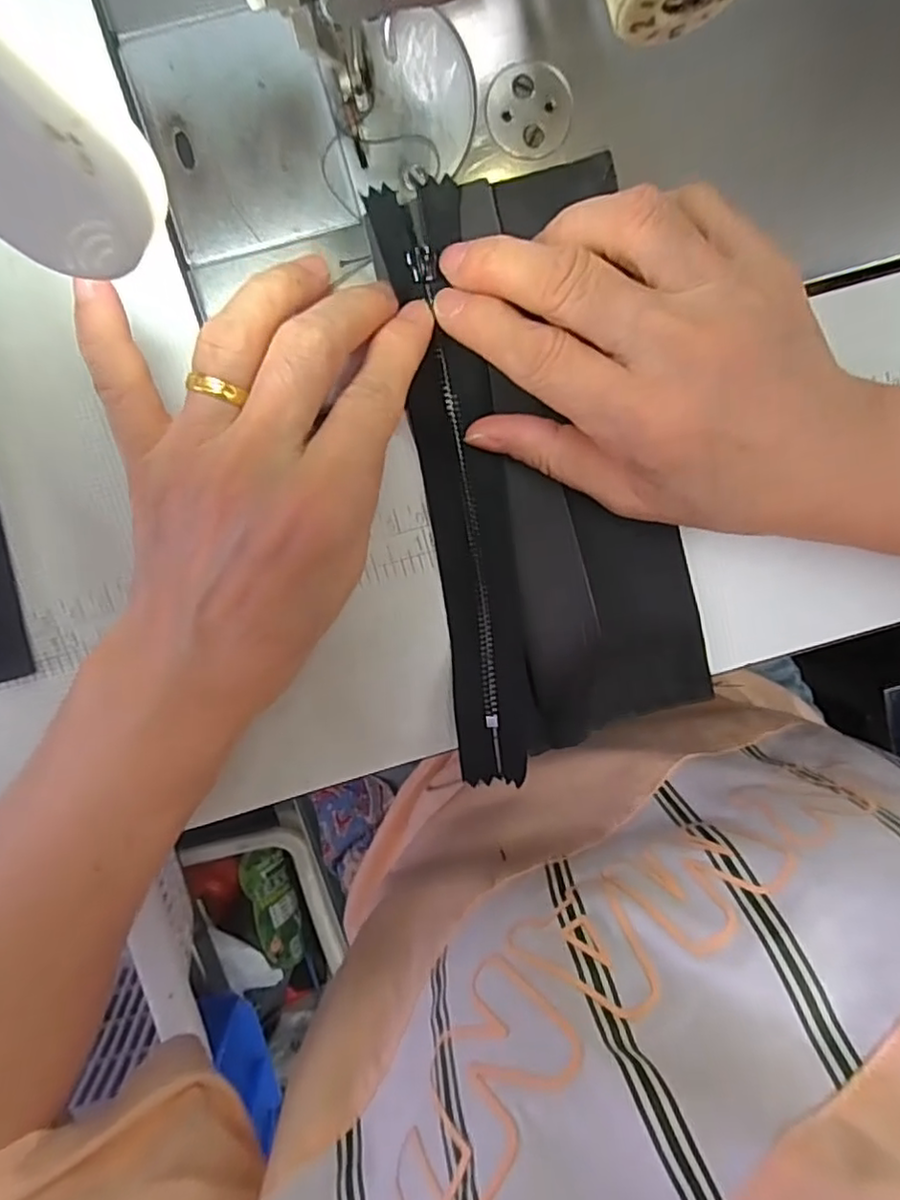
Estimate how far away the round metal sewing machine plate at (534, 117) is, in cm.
19.4
